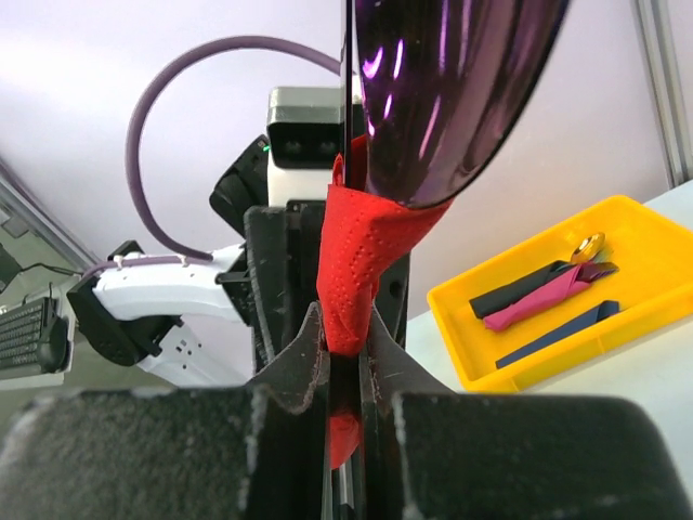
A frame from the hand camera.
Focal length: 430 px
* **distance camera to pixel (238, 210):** 312 millimetres.
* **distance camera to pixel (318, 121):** 214 millimetres.
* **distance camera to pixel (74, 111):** 666 millimetres.
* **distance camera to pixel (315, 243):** 233 millimetres.
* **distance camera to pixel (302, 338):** 108 millimetres.
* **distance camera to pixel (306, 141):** 227 millimetres.
